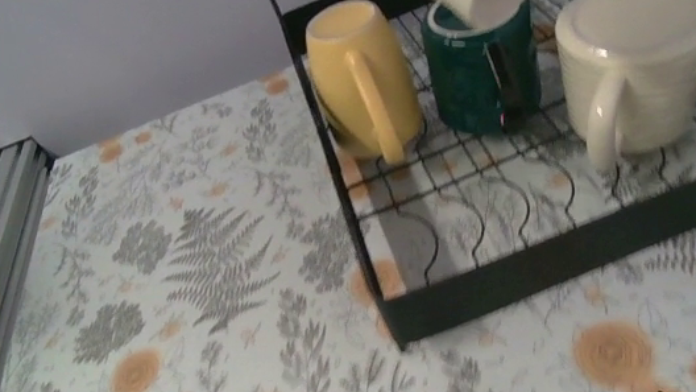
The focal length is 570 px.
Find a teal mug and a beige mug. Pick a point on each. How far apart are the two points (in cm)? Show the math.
Teal mug: at (481, 60), depth: about 41.1 cm
Beige mug: at (357, 60), depth: about 41.1 cm
Difference across the image: about 9.0 cm
Depth difference = 41.1 - 41.1 = 0.0 cm
Straight-line distance = sqrt(difference across the image^2 + depth difference^2) = sqrt(9.0^2 + 0.0^2) = 9.0 cm
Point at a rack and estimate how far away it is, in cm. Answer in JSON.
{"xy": [493, 218], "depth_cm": 43.6}
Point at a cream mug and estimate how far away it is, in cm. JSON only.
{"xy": [637, 27], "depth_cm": 36.2}
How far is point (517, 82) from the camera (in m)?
0.418
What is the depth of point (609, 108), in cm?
34.6
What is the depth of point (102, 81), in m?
0.680
